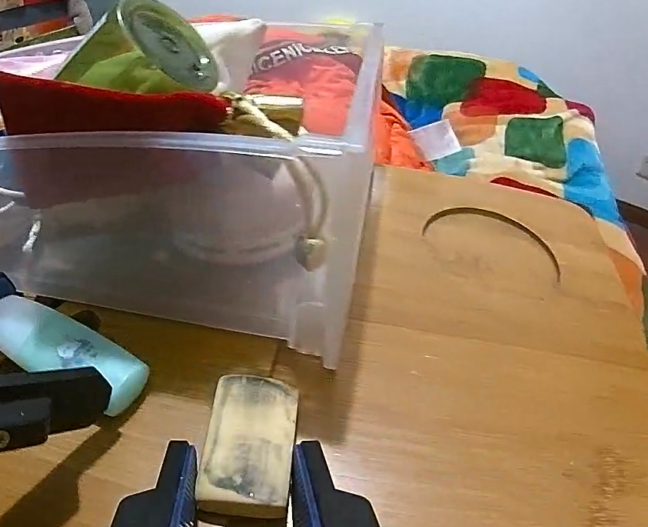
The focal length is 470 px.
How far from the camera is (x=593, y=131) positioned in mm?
640

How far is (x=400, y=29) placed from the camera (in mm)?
1581

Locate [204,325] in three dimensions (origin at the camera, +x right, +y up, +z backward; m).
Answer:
(-0.041, -0.021, -0.159)

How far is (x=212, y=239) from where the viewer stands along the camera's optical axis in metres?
0.13

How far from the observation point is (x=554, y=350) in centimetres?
16.9

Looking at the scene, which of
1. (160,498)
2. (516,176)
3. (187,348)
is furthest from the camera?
(516,176)

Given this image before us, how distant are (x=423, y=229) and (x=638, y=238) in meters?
1.91

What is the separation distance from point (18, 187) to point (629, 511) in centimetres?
22.5

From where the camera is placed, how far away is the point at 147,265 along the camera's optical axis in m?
0.14

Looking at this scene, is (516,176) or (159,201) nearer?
(159,201)

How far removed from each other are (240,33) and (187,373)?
0.484ft

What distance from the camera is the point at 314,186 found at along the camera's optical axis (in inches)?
4.39

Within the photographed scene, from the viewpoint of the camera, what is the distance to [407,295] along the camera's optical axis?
18.6cm

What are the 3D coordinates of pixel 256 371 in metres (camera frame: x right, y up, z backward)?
(-0.021, -0.034, -0.148)

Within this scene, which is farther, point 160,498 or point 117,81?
point 117,81

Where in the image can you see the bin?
(94, 141)

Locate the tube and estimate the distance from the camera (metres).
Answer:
(63, 349), 0.130 metres

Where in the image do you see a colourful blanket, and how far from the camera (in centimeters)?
[516,115], 69.4 centimeters

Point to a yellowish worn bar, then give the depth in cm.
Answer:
(247, 445), 11.3 cm

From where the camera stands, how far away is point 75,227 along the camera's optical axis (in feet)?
0.45

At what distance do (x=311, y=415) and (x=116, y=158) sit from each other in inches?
3.68
